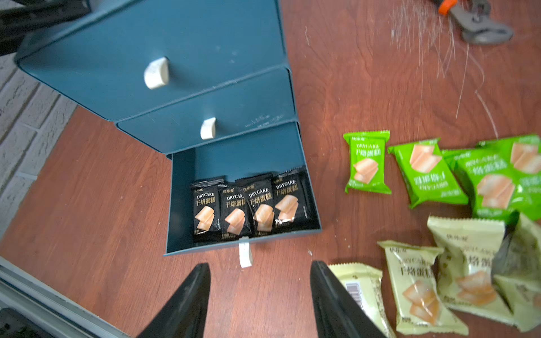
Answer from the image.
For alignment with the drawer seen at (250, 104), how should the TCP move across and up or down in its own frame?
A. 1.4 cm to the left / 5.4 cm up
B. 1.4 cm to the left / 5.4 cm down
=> A.
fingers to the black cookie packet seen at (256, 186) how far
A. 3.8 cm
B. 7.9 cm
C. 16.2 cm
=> C.
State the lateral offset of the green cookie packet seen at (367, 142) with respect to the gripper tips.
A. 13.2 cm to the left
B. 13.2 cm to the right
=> B.
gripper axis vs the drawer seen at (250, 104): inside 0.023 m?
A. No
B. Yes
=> A.
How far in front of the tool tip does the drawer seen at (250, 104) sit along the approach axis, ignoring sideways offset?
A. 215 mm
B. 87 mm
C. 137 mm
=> C.
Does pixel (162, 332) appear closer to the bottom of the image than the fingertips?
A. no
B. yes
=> B.
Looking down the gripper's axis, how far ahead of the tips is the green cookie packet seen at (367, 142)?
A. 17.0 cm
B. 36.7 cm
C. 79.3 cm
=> A.
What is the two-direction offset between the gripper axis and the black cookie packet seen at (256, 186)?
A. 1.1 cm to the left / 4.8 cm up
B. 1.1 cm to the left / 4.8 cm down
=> B.
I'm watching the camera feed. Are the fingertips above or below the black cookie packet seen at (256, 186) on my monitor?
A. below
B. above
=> A.
